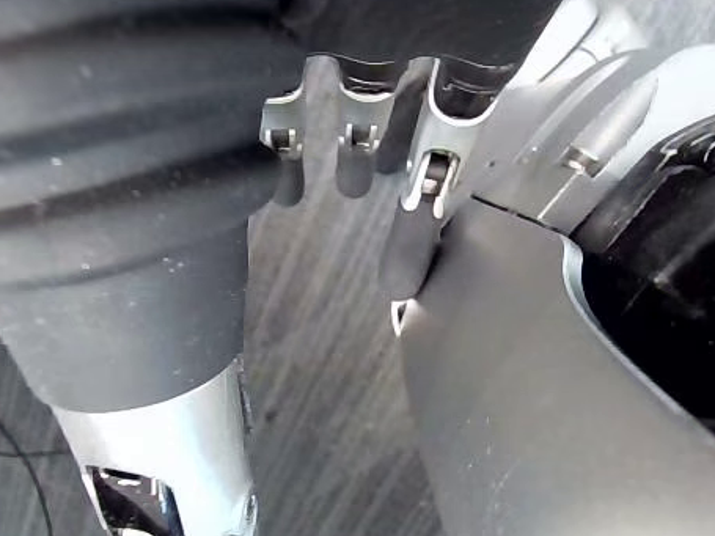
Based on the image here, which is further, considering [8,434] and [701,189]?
[8,434]

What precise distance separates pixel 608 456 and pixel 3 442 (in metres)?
0.955

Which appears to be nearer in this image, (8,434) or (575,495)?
(575,495)

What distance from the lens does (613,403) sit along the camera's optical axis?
0.089 metres

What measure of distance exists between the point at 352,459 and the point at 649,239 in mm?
654

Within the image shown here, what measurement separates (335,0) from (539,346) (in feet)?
0.263

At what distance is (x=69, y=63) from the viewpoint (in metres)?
0.041

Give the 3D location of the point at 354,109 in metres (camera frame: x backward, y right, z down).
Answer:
(-0.147, -0.001, -0.048)

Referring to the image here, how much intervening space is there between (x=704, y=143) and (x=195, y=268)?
0.116 metres

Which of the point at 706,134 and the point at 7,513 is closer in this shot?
the point at 706,134

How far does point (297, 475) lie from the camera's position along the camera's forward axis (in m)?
0.706

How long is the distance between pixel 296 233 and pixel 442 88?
519mm

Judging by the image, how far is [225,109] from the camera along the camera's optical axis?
5.3cm

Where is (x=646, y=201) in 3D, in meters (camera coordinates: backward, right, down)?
(-0.118, 0.066, -0.015)

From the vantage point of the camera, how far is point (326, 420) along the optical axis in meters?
0.683

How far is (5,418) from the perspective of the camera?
724mm

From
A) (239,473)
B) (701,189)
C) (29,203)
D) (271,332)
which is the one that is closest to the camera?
(29,203)

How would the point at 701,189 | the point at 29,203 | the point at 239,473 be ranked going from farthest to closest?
1. the point at 701,189
2. the point at 239,473
3. the point at 29,203

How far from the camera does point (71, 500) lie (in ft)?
2.453

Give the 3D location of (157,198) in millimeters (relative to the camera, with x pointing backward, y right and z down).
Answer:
(-48, -21, -7)

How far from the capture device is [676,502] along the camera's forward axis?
2.91 inches

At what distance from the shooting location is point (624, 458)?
82mm
